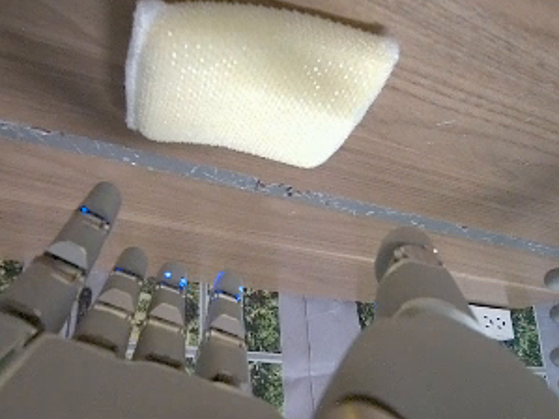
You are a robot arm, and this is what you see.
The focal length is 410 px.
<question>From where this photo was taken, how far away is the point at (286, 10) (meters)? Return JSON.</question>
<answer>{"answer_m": 0.175}</answer>
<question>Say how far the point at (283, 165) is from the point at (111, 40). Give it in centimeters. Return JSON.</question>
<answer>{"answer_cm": 13.2}</answer>
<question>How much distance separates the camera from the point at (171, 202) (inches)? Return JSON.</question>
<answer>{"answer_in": 12.7}</answer>
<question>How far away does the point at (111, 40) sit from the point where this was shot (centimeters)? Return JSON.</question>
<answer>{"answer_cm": 17.9}</answer>
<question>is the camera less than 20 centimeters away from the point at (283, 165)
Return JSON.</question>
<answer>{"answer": false}</answer>
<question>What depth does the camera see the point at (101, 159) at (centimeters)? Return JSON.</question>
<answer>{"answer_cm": 26.0}</answer>
